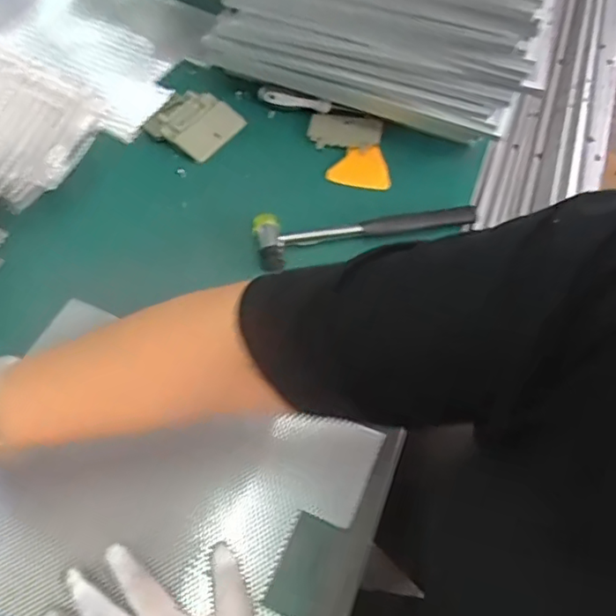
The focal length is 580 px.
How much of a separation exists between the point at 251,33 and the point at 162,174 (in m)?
0.187

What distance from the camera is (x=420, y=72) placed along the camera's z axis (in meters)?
0.615

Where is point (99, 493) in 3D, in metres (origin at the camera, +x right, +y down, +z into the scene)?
(-0.180, 0.160, 0.510)

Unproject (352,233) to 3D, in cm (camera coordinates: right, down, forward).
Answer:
(4.7, -8.1, 61.8)

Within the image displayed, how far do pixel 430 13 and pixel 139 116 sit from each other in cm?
37.7

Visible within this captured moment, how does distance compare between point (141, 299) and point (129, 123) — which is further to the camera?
point (129, 123)

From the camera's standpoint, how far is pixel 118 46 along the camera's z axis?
0.757 meters

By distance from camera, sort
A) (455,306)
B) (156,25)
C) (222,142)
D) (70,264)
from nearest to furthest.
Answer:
(455,306)
(70,264)
(222,142)
(156,25)

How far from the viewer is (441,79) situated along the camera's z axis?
0.612 meters

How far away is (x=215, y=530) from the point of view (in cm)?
47.4

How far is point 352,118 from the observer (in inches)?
28.28

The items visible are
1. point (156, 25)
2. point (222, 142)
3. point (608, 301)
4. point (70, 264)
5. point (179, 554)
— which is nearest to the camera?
point (608, 301)

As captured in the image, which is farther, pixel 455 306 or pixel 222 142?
pixel 222 142

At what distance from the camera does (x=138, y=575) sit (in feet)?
1.442

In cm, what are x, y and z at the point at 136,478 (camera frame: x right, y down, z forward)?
(-15.1, 15.0, 51.9)

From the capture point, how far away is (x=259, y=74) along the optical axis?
0.693m

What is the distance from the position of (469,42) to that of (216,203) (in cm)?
31.7

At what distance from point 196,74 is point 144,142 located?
131 millimetres

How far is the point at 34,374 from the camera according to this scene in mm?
394

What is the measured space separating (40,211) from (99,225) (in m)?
0.062

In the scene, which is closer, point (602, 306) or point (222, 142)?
point (602, 306)

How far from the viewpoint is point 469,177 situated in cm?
70.2

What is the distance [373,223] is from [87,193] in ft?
1.030
